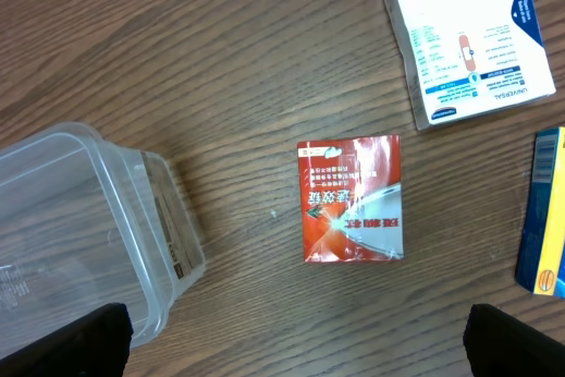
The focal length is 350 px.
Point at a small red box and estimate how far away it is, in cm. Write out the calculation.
Position in the image: (347, 168)
Opposite edges: (348, 140), (352, 261)
Span in the image = √((352 − 348)² + (261 − 140)²) = 121 px
Actual span ≈ 8.4 cm
Depth = focal length × actual span ÷ span in the image = 350 × 8.4 ÷ 121 = 24.3 cm
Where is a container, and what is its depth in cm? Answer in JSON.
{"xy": [74, 240], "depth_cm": 31.0}
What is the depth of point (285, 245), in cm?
28.5
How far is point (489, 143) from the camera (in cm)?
25.9
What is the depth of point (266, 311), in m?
0.291
